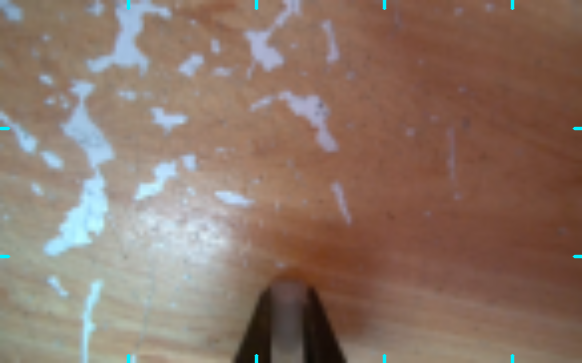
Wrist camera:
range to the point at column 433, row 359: 10 centimetres
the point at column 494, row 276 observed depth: 10 centimetres
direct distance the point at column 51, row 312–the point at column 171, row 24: 13 centimetres
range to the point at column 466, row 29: 9 centimetres
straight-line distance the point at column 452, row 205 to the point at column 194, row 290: 12 centimetres
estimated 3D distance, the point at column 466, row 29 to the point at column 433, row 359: 14 centimetres
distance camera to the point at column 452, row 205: 10 centimetres
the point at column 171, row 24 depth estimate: 8 centimetres
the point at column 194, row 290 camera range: 10 centimetres
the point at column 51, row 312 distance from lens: 10 centimetres
